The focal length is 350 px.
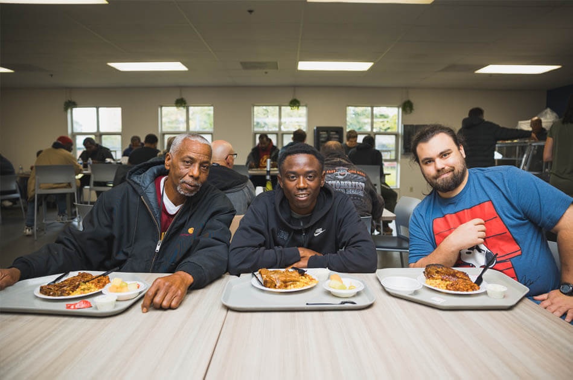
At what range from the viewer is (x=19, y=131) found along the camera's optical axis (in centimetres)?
1012

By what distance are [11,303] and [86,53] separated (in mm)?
6708

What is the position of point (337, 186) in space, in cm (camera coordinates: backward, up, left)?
(-304, 3, -43)

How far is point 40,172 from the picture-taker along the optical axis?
18.2 feet

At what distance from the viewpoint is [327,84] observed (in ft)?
31.1

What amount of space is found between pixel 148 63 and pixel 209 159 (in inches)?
249

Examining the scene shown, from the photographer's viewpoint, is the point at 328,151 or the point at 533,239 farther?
the point at 328,151

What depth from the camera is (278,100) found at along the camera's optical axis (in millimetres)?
9938

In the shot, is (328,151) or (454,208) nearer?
(454,208)

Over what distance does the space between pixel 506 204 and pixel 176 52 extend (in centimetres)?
625

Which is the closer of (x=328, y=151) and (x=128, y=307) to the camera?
(x=128, y=307)

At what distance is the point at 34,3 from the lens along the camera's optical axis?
14.4 feet

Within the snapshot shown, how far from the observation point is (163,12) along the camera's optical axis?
459 cm

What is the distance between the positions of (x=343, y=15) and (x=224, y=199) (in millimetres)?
3915

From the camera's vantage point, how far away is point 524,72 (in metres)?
7.89

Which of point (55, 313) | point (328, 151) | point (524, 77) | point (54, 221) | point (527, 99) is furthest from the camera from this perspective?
point (527, 99)

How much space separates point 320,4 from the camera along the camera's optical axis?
14.5 ft

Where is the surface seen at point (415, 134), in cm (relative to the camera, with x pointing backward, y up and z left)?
(-180, 28, -65)

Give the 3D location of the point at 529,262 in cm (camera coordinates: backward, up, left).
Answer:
(-150, -31, -102)

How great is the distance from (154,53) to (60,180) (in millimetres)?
2740

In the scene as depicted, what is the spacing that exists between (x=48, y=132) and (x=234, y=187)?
1004 centimetres

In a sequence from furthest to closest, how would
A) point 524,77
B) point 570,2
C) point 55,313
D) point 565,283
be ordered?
point 524,77
point 570,2
point 565,283
point 55,313

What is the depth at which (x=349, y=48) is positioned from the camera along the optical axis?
6.16 metres
